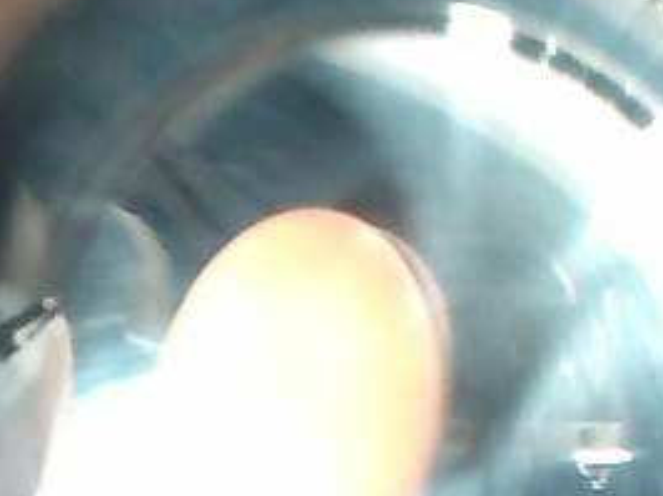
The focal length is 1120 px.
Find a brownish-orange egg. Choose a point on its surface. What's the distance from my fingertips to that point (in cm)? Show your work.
Where the fingertips would meet: pixel (415, 332), depth ~ 13.4 cm
Brownish-orange egg: pixel (305, 345), depth ~ 22.0 cm
Ahead = object depth - fingertip depth = 22.0 - 13.4 = 8.6 cm
Right of the fingertips ~ -2.2 cm
Down from the fingertips ~ 1.9 cm
Distance = sqrt(ahead**2 + right**2 + down**2) = sqrt(8.6**2 + (-2.2)**2 + 1.9**2) = 9.1 cm
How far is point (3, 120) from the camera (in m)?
0.201
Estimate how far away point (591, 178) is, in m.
0.221
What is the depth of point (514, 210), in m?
0.225
